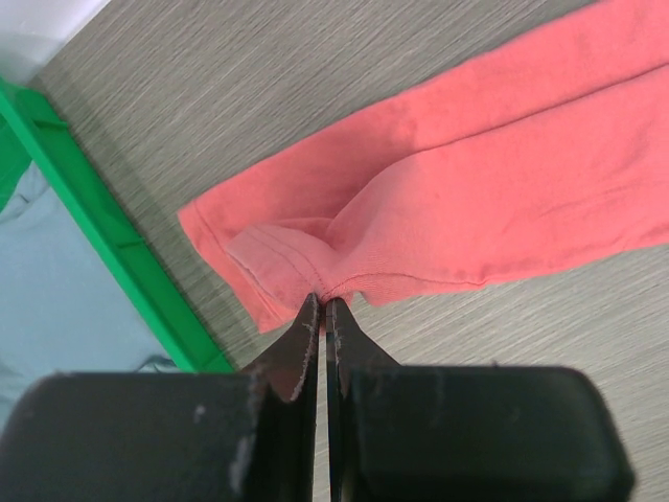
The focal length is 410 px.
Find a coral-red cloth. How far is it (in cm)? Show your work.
Position in the image: (518, 166)
Edges: (417, 86), (472, 288)
Size in pixels = √((472 - 417)² + (288 - 86)²) = 209 px
Actual size ≈ 15.3 cm
Depth = focal length × actual size / size in pixels = 410 × 15.3 / 209 = 30.0 cm
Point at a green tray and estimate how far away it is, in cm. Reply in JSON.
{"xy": [33, 135], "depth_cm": 31.3}
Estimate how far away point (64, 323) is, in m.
0.386
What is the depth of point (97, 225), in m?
0.317
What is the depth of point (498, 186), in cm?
28.5
